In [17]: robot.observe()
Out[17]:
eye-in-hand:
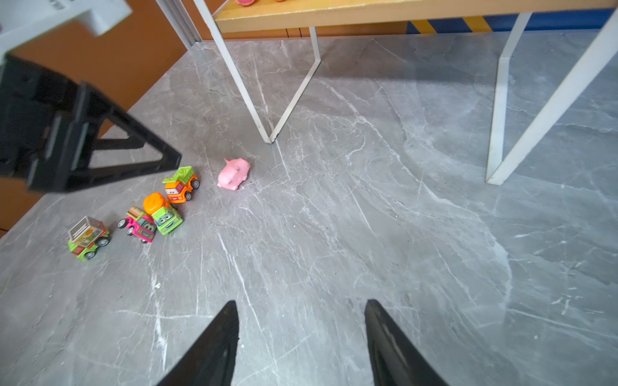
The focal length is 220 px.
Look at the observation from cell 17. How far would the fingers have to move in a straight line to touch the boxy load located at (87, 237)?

367 millimetres away.

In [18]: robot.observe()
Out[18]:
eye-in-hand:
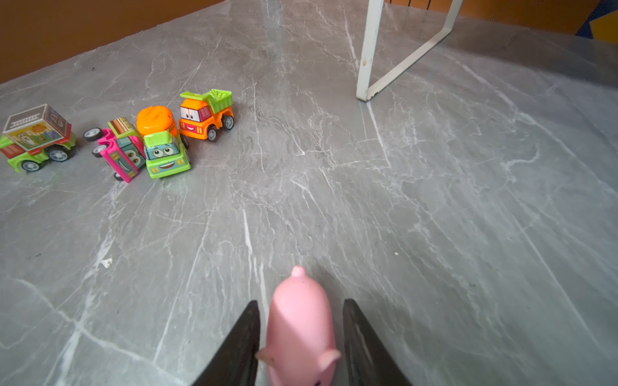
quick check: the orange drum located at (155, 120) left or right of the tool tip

I'm going with left.

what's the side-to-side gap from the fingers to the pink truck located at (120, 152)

Maybe 138 millimetres left.

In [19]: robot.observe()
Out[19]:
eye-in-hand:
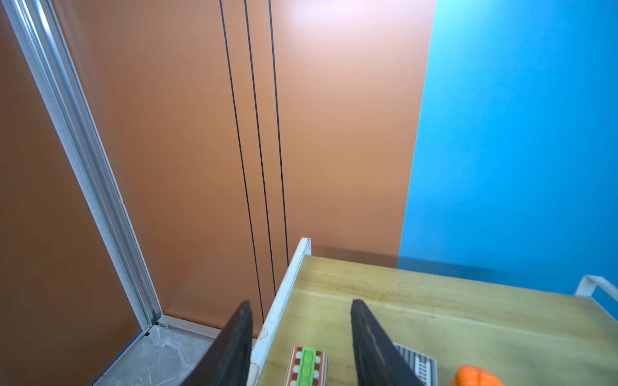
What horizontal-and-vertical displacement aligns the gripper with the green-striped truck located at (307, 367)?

5 millimetres right and 60 millimetres down should do it.

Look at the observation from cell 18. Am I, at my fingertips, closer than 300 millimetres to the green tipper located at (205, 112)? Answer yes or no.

Yes

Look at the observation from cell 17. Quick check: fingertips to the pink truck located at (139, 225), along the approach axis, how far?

177 millimetres from the fingertips.

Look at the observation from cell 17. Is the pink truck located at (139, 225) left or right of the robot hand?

Going by the photo, left.

